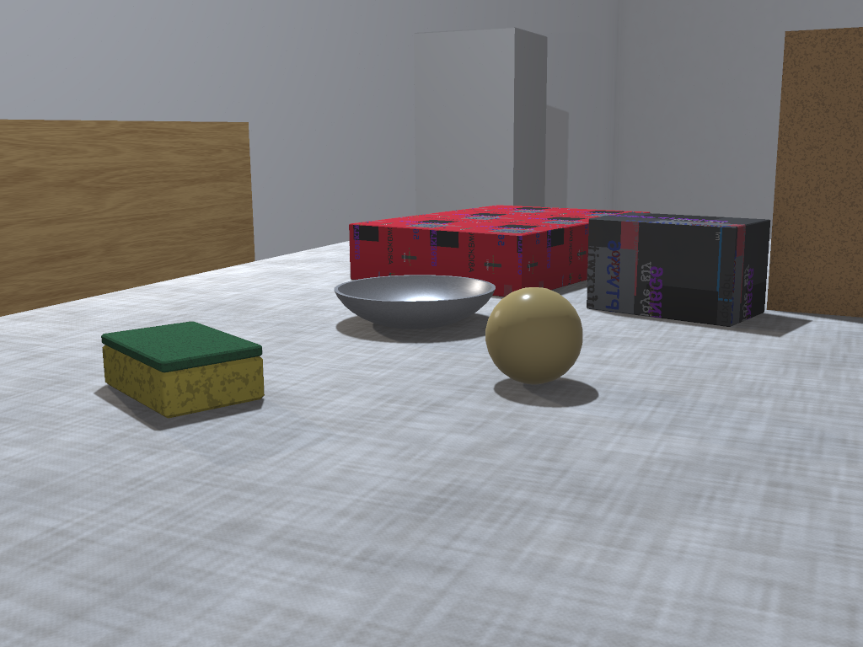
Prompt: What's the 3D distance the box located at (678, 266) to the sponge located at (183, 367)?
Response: 15.7 inches

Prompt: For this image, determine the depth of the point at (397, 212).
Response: 171.6 inches

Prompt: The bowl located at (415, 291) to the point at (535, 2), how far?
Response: 167.3 inches

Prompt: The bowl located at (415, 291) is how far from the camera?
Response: 30.3 inches

